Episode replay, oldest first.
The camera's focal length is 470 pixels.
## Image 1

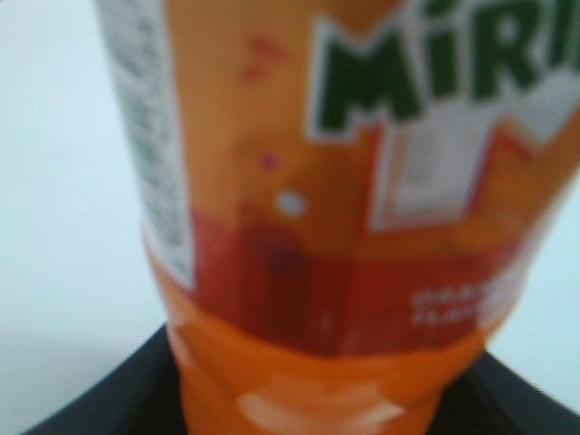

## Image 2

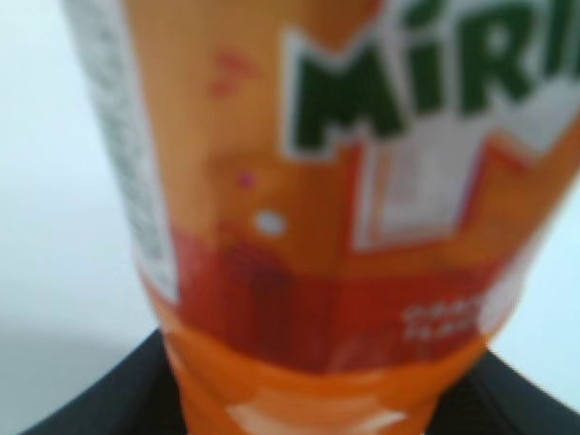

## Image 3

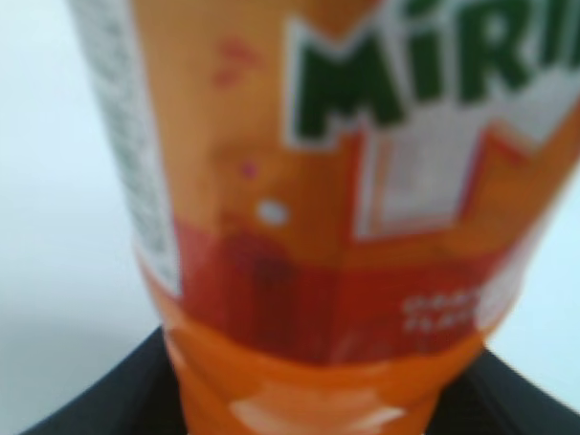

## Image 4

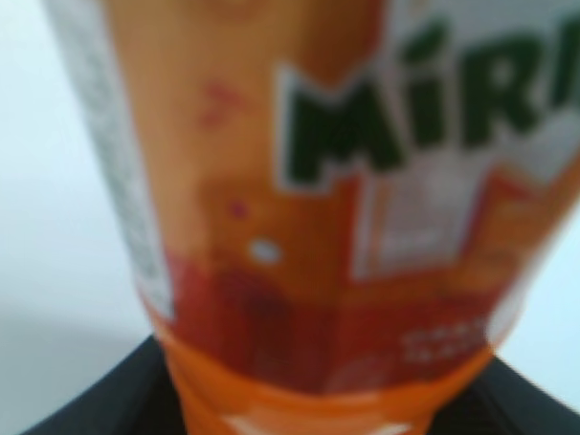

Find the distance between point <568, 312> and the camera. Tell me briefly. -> Its depth is about 17.4 centimetres.
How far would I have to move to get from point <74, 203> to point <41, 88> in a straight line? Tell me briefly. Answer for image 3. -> approx 11.1 centimetres
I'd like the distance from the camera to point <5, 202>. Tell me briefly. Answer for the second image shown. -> About 21.5 centimetres from the camera.
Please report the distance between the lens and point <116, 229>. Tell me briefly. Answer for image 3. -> I'd estimate 20.2 centimetres.
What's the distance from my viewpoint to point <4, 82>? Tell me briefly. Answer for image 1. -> 32.2 centimetres.
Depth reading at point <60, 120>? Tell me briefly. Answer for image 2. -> It's about 26.0 centimetres away.
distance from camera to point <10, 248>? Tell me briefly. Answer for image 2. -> 19.5 centimetres or so.
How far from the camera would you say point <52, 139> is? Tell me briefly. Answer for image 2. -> It's roughly 24.9 centimetres from the lens.
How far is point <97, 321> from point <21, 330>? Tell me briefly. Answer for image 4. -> My estimate is 2.5 centimetres.
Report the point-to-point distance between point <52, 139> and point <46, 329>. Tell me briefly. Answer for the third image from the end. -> roughly 11.9 centimetres
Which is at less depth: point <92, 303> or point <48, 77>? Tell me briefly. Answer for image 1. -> Pretty sure it's point <92, 303>.
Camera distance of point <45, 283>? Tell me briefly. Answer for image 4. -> It's about 18.3 centimetres away.
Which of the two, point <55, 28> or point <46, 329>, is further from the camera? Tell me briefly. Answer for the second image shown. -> I'd go with point <55, 28>.
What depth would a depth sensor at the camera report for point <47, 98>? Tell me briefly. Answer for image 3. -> Its depth is about 27.5 centimetres.
